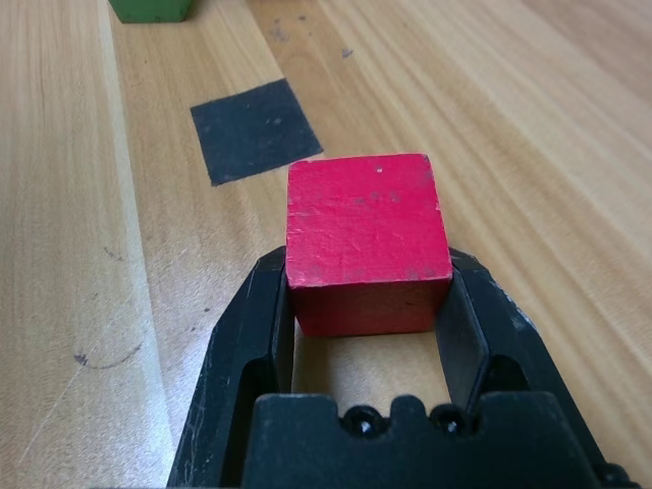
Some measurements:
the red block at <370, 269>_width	1.6 in
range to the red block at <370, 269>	3.8 in
